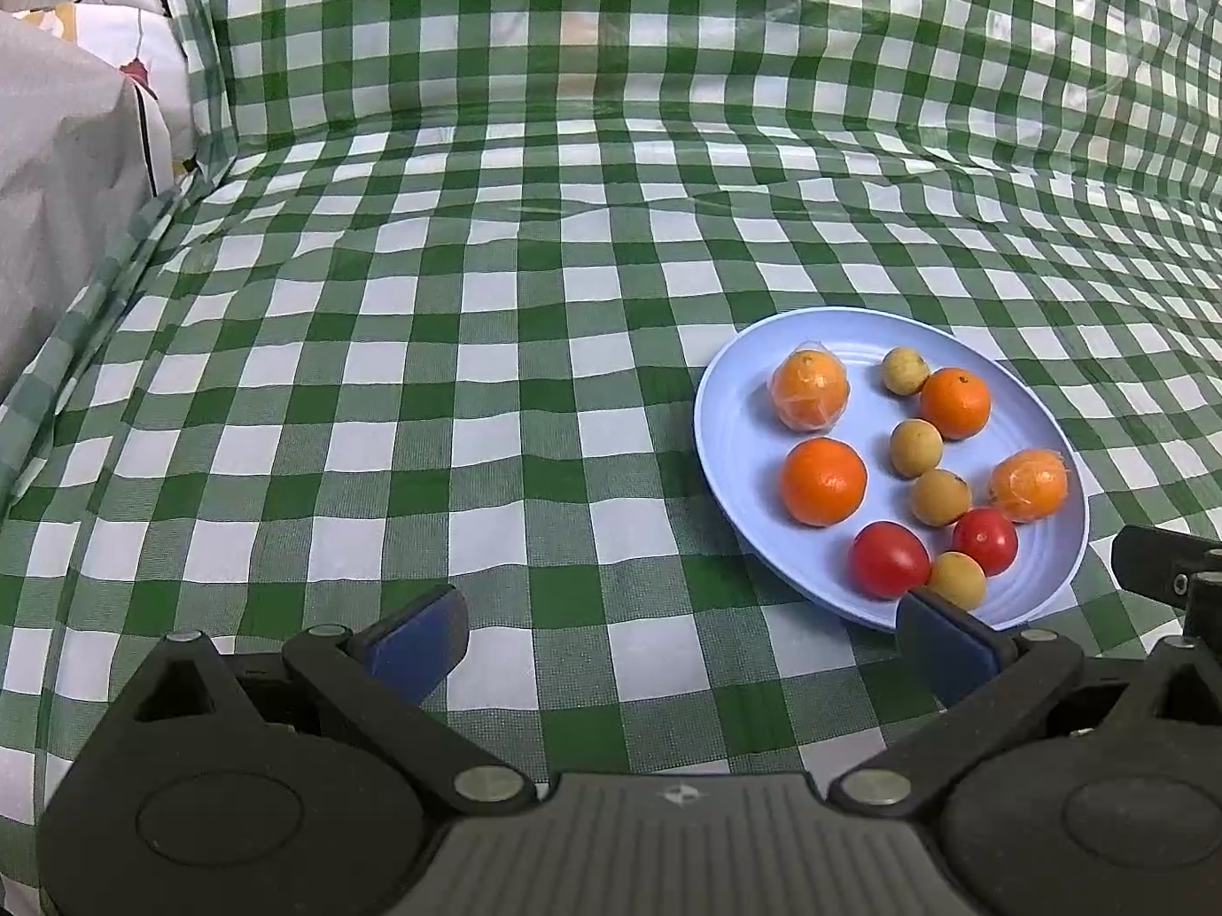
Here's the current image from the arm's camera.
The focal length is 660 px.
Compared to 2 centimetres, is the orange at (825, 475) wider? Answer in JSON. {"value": true}
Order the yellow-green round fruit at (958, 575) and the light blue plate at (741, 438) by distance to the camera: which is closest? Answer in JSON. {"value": "yellow-green round fruit"}
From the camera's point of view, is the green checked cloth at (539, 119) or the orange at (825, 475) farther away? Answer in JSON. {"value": "green checked cloth"}
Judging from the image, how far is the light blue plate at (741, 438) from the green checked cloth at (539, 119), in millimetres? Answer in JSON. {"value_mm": 395}
